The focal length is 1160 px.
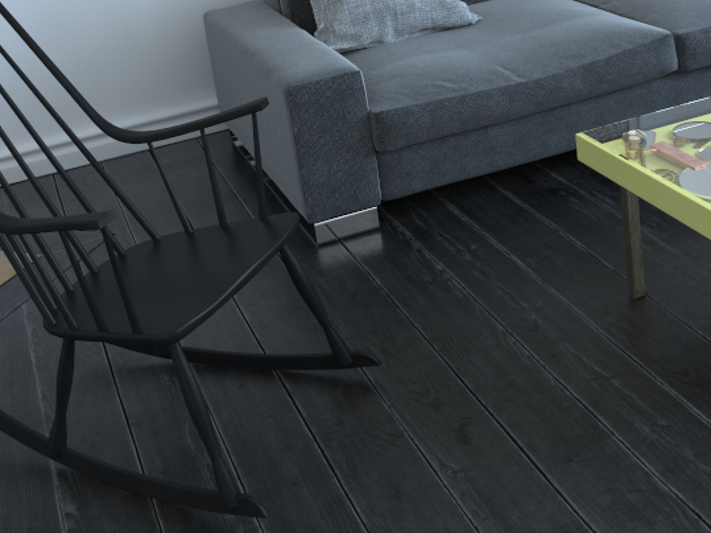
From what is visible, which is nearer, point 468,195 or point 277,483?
point 277,483

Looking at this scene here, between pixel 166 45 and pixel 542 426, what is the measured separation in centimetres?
222

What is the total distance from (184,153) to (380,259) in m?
1.20

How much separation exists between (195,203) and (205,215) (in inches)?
4.2

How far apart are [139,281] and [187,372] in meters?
0.31

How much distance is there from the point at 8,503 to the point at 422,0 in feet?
6.31

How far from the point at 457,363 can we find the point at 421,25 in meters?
1.32

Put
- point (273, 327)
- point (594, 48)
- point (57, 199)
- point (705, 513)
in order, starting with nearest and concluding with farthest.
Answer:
point (705, 513)
point (273, 327)
point (594, 48)
point (57, 199)

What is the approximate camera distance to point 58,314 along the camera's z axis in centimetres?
238

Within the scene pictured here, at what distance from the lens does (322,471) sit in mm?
2377

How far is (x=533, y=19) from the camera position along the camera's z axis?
359cm

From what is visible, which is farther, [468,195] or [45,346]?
[468,195]

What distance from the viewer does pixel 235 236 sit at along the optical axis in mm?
2498

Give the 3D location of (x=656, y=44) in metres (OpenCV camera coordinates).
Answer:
(0.87, -0.64, 3.33)

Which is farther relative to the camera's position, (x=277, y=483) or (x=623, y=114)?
(x=623, y=114)

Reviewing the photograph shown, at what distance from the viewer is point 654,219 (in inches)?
123

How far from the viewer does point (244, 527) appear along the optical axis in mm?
2262

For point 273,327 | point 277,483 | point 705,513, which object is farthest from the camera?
point 273,327

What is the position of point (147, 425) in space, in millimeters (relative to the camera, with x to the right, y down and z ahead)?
(-452, 338, 2597)

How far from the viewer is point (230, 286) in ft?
7.36

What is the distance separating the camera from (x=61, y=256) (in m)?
3.43

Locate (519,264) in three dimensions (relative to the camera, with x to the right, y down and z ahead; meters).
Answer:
(0.41, -0.01, 3.01)

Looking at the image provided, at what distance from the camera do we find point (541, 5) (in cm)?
371
